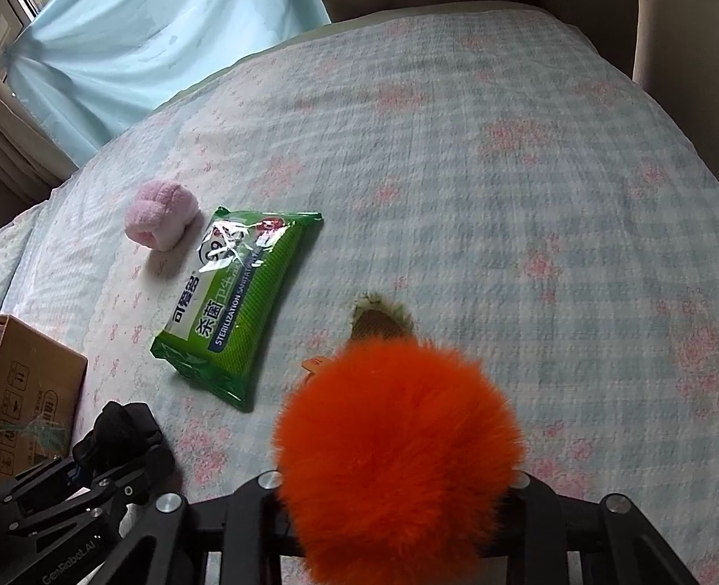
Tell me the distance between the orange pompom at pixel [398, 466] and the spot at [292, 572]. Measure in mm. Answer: Between the orange pompom at pixel [398, 466] and the spot at [292, 572], the distance is 105 mm.
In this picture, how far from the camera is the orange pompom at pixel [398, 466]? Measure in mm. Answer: The camera sees the orange pompom at pixel [398, 466] at a depth of 62 mm.
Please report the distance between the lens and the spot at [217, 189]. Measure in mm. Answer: The camera sees the spot at [217, 189] at a depth of 286 mm.
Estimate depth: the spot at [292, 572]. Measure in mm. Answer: In camera coordinates, the spot at [292, 572] has a depth of 111 mm.
